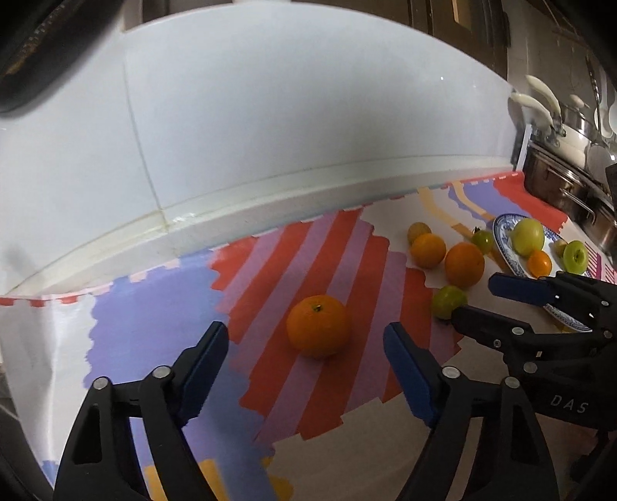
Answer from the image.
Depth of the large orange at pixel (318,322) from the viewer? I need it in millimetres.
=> Maybe 136 mm.
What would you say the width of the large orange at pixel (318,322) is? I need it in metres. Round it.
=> I'd estimate 0.04 m.
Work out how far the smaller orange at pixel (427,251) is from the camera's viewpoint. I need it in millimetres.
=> Looks like 192 mm.
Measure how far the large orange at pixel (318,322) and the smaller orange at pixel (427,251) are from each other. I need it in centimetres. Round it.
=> I get 12 cm.
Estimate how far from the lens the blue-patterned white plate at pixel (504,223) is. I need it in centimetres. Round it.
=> Looks like 24 cm.
